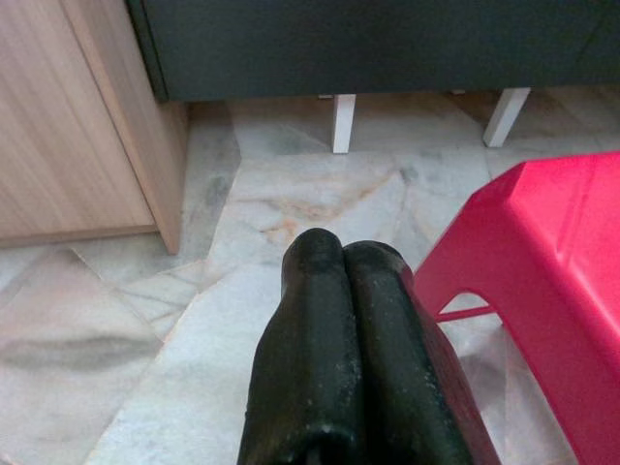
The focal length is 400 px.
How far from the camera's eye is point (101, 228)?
66.4 centimetres

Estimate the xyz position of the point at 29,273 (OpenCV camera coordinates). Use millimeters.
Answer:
(-506, 73, 707)

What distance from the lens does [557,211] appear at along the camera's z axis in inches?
9.74

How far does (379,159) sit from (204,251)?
46.5cm

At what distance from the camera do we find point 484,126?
105.5 centimetres

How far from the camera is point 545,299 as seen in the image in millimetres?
226

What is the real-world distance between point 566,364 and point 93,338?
26.07 inches

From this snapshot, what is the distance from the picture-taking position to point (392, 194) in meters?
0.881

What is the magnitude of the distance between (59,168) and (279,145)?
51.0 cm

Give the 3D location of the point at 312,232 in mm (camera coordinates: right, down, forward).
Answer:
(0, 0, 99)

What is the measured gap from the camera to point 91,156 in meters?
0.544

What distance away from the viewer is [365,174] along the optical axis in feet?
3.001

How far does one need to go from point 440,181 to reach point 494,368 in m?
0.435

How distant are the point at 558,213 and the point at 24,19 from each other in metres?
0.516

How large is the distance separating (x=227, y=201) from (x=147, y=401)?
0.412m

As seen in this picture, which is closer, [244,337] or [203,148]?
[244,337]

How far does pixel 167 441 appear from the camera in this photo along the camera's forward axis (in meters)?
0.555

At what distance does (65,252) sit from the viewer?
739 mm

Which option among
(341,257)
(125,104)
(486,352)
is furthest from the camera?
(486,352)

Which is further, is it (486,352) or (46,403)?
(486,352)

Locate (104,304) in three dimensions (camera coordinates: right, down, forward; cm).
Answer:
(-35.8, 12.3, 68.1)

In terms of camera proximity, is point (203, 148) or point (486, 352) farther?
point (203, 148)

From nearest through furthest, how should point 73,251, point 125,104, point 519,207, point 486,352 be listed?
point 519,207, point 125,104, point 486,352, point 73,251
